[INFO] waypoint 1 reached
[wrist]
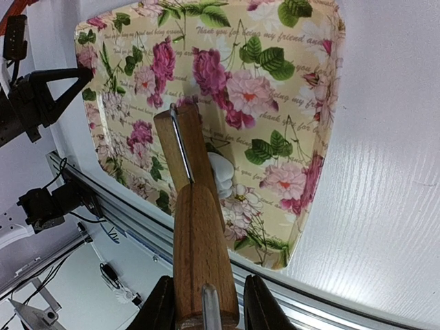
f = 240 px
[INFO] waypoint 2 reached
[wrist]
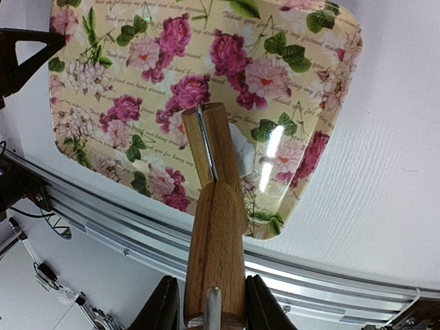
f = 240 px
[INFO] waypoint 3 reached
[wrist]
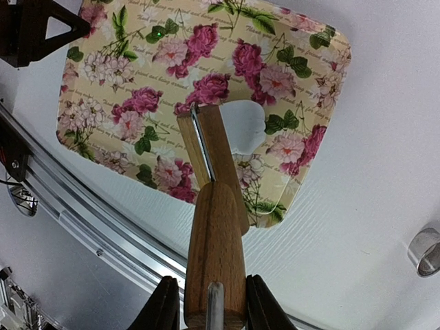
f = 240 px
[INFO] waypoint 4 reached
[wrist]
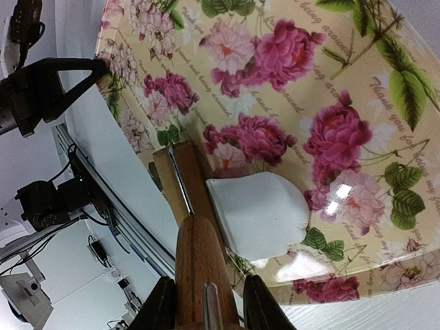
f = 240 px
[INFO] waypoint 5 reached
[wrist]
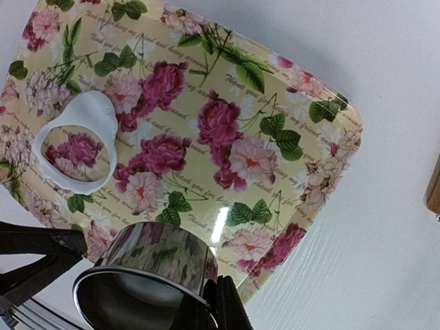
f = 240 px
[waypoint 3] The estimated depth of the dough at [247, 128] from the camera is 0.23 m.
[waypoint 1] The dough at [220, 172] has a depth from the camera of 0.18 m.
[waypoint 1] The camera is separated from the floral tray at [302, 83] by 0.12 m.
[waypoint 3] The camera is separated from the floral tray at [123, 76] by 0.23 m.
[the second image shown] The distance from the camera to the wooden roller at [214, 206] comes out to 0.12 m.
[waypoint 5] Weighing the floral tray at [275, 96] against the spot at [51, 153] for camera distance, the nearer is the floral tray at [275, 96].
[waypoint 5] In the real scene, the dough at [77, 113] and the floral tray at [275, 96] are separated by 0.15 m, point to point.
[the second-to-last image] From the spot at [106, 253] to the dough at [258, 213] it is 0.75 m.
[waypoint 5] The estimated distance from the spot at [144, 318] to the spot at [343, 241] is 0.16 m.
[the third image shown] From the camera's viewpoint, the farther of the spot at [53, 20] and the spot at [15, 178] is the spot at [15, 178].
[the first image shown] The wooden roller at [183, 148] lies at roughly 0.14 m from the camera.
